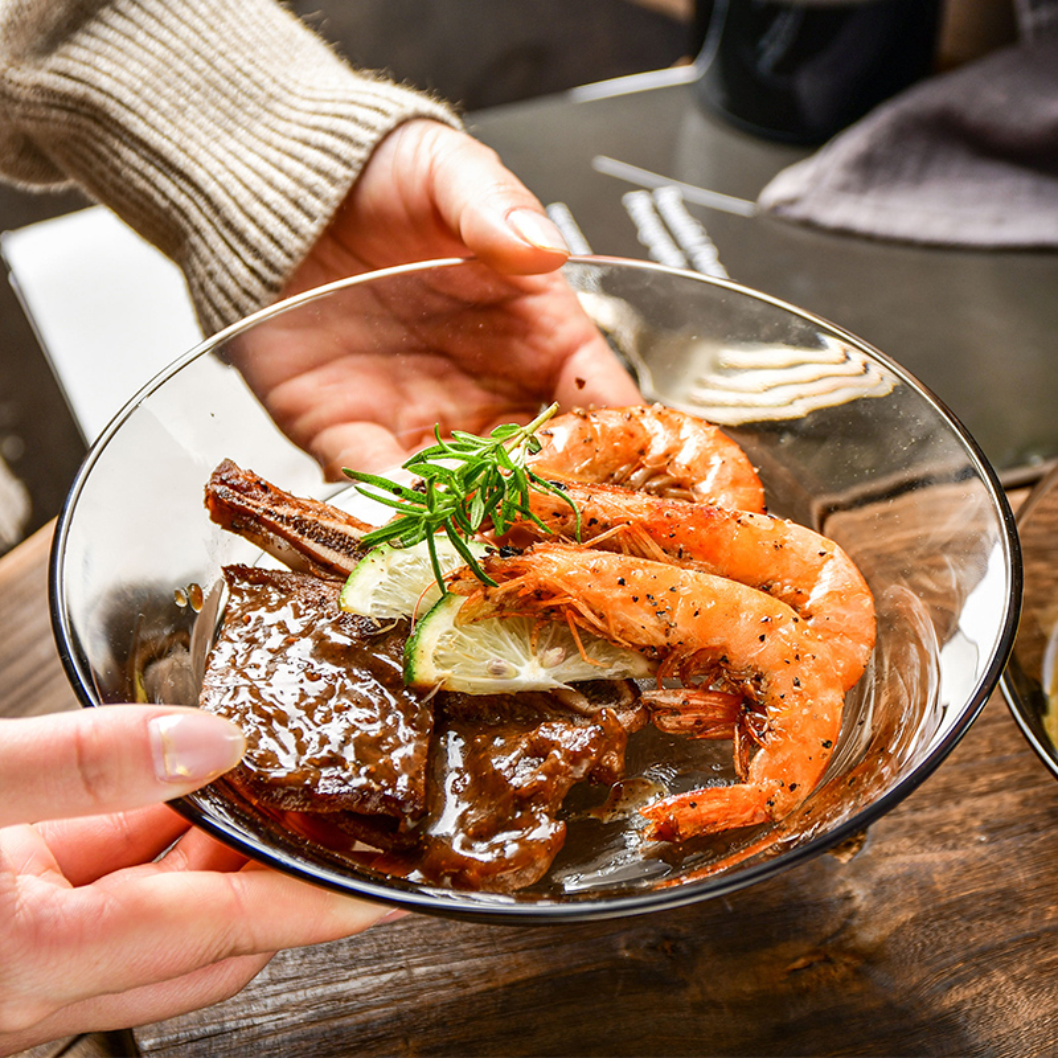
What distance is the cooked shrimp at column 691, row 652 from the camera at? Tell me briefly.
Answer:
It's 0.309 m away.
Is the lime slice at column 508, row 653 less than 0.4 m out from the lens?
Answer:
yes
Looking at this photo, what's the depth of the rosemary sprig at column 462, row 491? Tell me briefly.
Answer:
Its depth is about 0.303 m.
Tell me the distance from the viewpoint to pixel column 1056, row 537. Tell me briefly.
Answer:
I'd estimate 0.383 m.
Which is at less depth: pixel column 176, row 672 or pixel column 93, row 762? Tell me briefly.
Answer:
Pixel column 93, row 762, by the look of it.
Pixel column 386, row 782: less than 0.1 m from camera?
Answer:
no
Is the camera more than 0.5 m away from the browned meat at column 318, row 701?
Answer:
no
